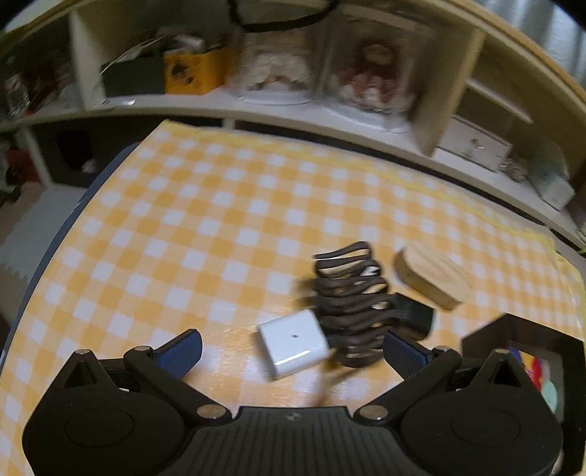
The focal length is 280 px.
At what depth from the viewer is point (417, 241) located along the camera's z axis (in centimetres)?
26.6

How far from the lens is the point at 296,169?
327mm

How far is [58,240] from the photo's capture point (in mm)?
230

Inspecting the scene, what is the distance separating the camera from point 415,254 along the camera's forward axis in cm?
25.7

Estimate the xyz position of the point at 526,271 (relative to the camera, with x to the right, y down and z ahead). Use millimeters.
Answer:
(355, 39, 305)

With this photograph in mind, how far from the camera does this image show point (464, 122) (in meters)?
0.405

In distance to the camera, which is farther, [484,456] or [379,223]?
[379,223]

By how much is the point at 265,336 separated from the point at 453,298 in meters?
0.188

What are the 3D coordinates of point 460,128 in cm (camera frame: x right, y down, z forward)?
(30.8, -21.2, 41.5)

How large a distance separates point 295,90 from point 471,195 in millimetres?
377

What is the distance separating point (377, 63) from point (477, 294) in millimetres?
429

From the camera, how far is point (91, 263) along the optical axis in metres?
0.207

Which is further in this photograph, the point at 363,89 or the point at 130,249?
the point at 363,89

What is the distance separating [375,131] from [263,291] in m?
0.357

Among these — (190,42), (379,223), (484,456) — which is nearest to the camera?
(484,456)

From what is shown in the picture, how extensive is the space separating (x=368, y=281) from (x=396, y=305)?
30mm

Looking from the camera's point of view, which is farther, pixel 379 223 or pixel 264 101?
pixel 264 101

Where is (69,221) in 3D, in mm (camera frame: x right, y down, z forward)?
(-266, -29, 248)

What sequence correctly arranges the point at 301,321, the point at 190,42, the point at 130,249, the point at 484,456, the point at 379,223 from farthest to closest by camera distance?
the point at 190,42 → the point at 379,223 → the point at 130,249 → the point at 301,321 → the point at 484,456

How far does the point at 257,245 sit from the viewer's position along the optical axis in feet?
0.852

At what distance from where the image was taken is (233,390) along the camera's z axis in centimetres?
18.0

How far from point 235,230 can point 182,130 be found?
0.189 meters

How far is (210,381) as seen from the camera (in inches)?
7.10
